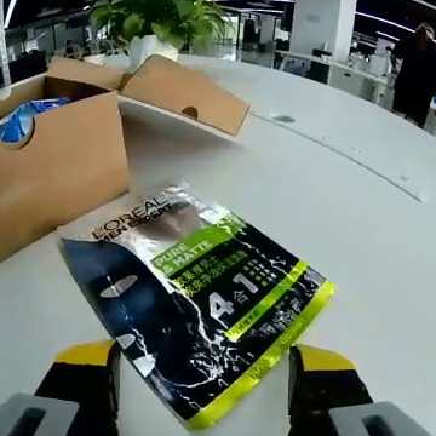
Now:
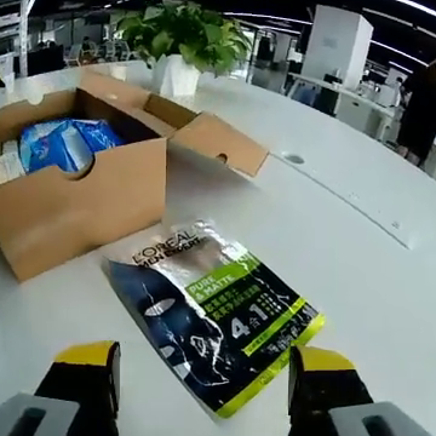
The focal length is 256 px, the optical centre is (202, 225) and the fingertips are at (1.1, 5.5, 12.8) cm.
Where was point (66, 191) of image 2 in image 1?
[9, 164]
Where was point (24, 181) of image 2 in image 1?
out of view
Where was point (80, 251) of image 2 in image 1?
[39, 232]
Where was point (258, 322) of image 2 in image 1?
[246, 296]
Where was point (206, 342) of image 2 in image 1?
[176, 325]
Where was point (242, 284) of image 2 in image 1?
[224, 250]
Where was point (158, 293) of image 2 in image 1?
[118, 270]
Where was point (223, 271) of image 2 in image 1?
[199, 237]
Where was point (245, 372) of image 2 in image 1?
[230, 363]
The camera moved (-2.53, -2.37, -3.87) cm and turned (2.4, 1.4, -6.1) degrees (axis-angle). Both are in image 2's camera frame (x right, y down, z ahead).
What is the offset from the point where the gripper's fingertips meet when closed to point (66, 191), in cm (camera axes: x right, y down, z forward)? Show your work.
Match in image 1: (9, 164)
Lens distortion: too large to triangulate
Depth ~ 16.3 cm
Right of the camera ~ -9.7 cm
Down from the camera ~ -2.4 cm
From the fingertips = (right, down, depth) - fingertips = (-9.7, -2.4, 16.3) - (1.1, 5.5, 12.8) = (-10.8, -7.9, 3.5) cm
Between the fingers? no
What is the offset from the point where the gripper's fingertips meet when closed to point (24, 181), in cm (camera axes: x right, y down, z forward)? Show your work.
Match in image 1: out of view, so can't triangulate
Depth ~ 13.6 cm
Right of the camera ~ -11.6 cm
Down from the camera ~ -2.9 cm
From the fingertips = (right, down, depth) - fingertips = (-11.6, -2.9, 13.6) - (1.1, 5.5, 12.8) = (-12.7, -8.4, 0.8) cm
Between the fingers? no
